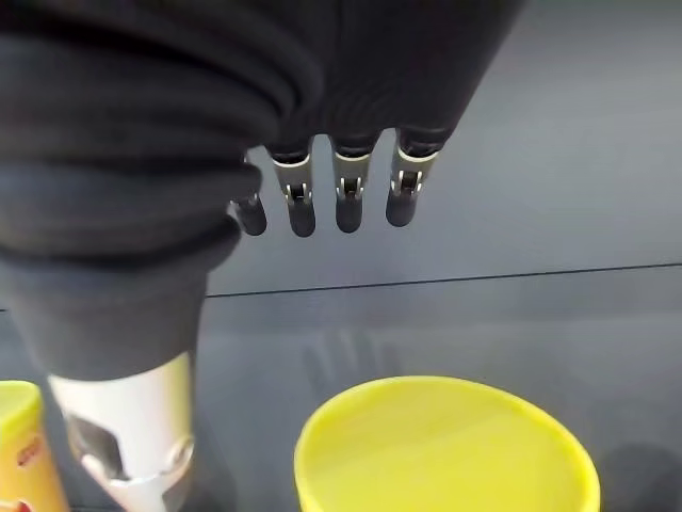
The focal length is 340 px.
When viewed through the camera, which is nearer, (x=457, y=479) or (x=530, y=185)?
(x=457, y=479)

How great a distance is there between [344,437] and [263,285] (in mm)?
196

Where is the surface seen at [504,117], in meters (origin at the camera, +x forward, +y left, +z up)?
(0.259, -0.140, 0.120)

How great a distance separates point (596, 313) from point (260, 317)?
289 mm

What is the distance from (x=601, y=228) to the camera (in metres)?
0.265

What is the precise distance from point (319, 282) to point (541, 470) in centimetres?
21.2

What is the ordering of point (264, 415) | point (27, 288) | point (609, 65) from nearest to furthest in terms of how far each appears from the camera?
1. point (27, 288)
2. point (609, 65)
3. point (264, 415)

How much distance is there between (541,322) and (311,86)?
0.298 meters

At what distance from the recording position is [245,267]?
309 mm

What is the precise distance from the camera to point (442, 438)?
13.1cm

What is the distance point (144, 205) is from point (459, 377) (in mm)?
312

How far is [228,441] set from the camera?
0.341m

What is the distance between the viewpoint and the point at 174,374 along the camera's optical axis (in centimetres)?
6.5

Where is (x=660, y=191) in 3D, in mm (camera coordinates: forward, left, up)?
(254, -260, 63)

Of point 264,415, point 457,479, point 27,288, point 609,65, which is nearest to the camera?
point 27,288

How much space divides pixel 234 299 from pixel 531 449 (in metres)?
0.254

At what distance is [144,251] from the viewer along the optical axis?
0.052 meters

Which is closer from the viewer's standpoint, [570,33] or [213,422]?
[570,33]

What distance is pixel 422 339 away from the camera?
0.300 meters

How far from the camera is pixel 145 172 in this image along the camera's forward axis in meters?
0.048

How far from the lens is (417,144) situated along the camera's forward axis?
4.31 inches

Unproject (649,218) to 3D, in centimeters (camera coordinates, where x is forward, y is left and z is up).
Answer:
(25.9, -25.5, 4.3)

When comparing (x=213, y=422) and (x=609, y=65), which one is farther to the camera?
(x=213, y=422)
